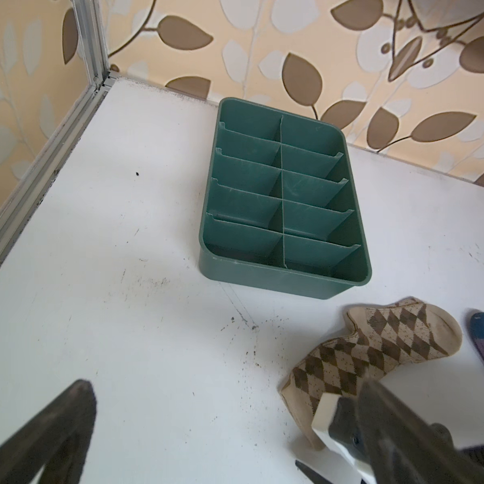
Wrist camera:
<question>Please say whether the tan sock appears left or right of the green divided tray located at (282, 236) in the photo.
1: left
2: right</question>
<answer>2</answer>
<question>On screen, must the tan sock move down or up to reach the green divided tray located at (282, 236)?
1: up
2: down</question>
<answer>1</answer>
